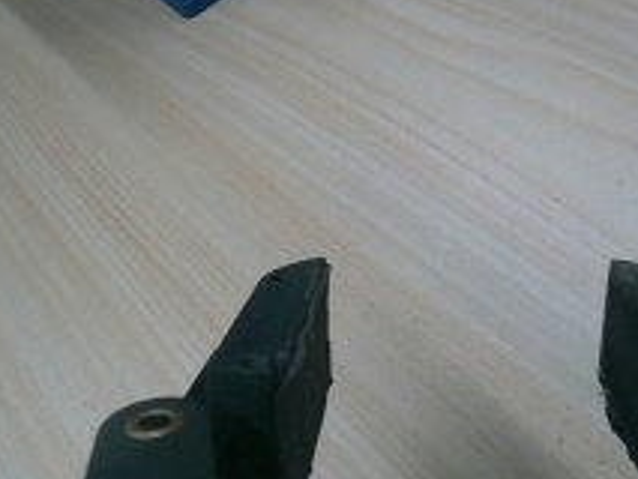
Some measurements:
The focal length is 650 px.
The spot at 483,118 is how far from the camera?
7.0 in
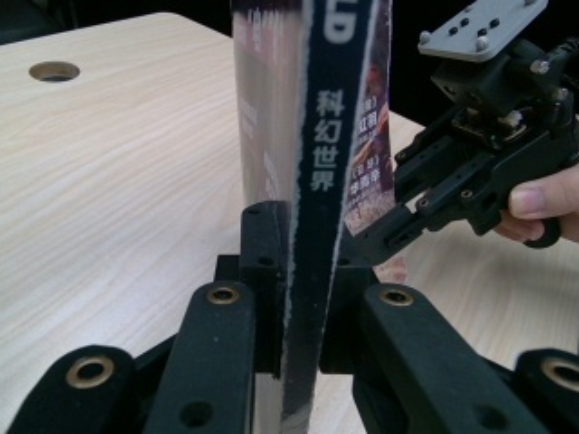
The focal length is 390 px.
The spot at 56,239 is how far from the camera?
9.8 in
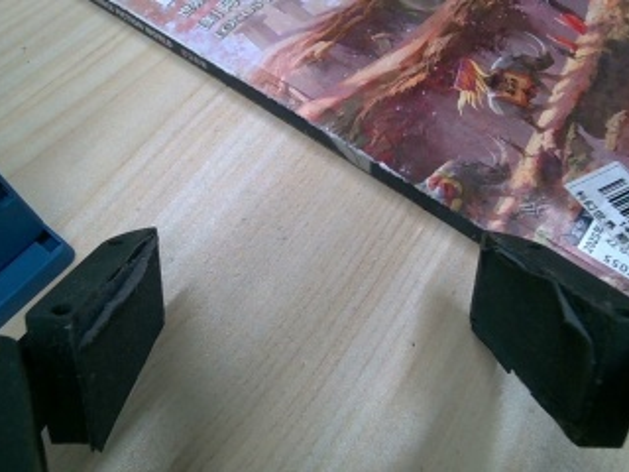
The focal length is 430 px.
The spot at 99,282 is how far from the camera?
2.7 in
